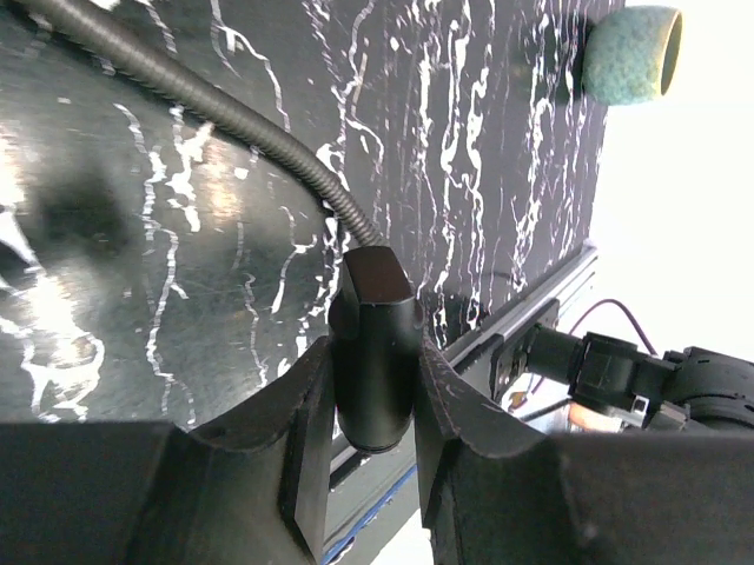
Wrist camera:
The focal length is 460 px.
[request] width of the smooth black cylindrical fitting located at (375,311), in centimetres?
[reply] 2.3 centimetres wide.
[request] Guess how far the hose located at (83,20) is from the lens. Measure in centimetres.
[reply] About 15.0 centimetres.
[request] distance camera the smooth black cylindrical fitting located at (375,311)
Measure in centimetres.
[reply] That's 10.6 centimetres.
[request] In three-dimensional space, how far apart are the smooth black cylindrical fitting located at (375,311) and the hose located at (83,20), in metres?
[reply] Roughly 0.142 metres.
